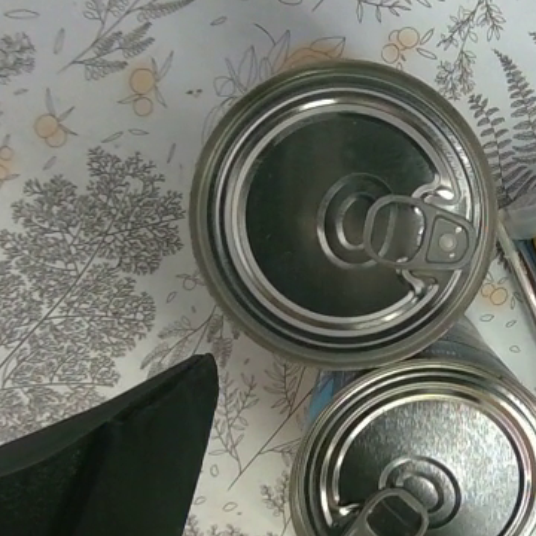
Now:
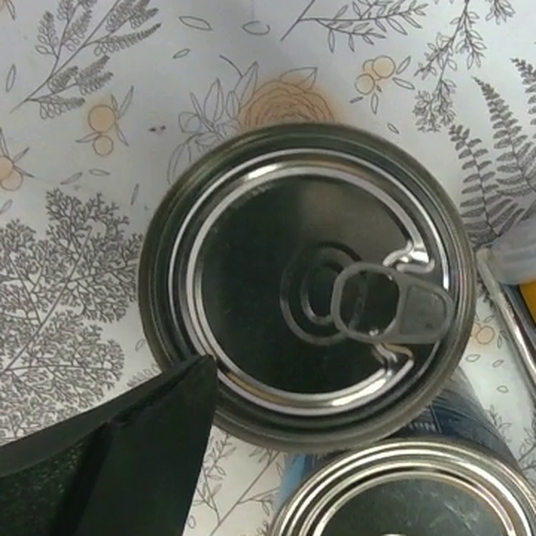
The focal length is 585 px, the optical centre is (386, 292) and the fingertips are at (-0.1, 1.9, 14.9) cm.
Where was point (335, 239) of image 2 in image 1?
[367, 172]
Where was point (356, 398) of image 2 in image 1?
[384, 321]
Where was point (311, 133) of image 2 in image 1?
[348, 73]
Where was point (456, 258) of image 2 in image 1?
[478, 190]
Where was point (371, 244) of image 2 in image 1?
[401, 178]
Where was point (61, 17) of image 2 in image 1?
out of view
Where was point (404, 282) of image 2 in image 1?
[430, 213]
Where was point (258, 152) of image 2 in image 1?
[299, 91]
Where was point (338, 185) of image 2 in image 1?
[372, 122]
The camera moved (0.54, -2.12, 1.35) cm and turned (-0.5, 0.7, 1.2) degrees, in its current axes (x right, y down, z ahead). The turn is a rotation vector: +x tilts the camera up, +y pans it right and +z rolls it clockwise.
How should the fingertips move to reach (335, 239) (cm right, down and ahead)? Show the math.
Match in image 1: (367, 172)
Lens distortion: small
Corrected for the turn = (367, 172) rotated by (0.5, -0.7, -1.2) degrees = (357, 167)
Parallax in y = 167 - 239 = -72 px
Pixels from centre = 167 - 292 = -125 px
Depth = (focal length * move down - pixels from centre * move ahead) / parallax = (585 * (-2.12) - (-125) * 1.35) / (-72) = (-1240.2 - (-168.75)) / (-72) = -1071.45 / (-72) = 14.9 cm
Right of the camera = (x - centre x) * depth / focal length = (335 - 386) * 14.9 / 585 = -1.3 cm
Down from the camera = (y - centre y) * depth / focal length = (239 - 292) * 14.9 / 585 = -1.3 cm
Offset = (right, down, depth) - fingertips = (-1.3, -1.3, 14.9) - (-0.1, 1.9, 14.9) = (-1.2, -3.2, 0.0) cm
Between the fingers? no
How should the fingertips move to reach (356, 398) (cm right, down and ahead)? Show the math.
Match in image 1: (384, 321)
Lens distortion: small
Corrected for the turn = (384, 321) rotated by (0.5, -0.7, -1.2) degrees = (377, 316)
Parallax in y = 316 - 398 = -82 px
Pixels from centre = 316 - 292 = 24 px
Depth = (focal length * move down - pixels from centre * move ahead) / parallax = (585 * (-2.12) - 24 * 1.35) / (-82) = (-1240.2 - 32.4) / (-82) = -1272.6 / (-82) = 15.5 cm
Right of the camera = (x - centre x) * depth / focal length = (356 - 386) * 15.5 / 585 = -0.8 cm
Down from the camera = (y - centre y) * depth / focal length = (398 - 292) * 15.5 / 585 = 2.8 cm
Offset = (right, down, depth) - fingertips = (-0.8, 2.8, 15.5) - (-0.1, 1.9, 14.9) = (-0.7, 0.9, 0.6) cm
Between the fingers? maybe
